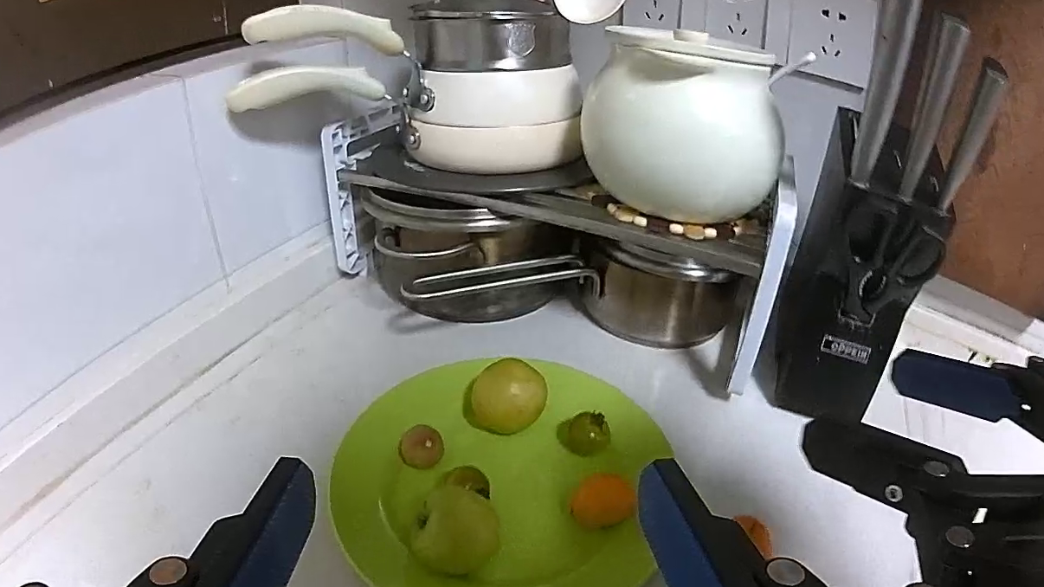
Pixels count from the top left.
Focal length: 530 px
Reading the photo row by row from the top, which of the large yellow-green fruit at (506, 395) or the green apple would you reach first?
the large yellow-green fruit
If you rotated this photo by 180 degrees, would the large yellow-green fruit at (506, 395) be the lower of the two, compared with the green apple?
yes
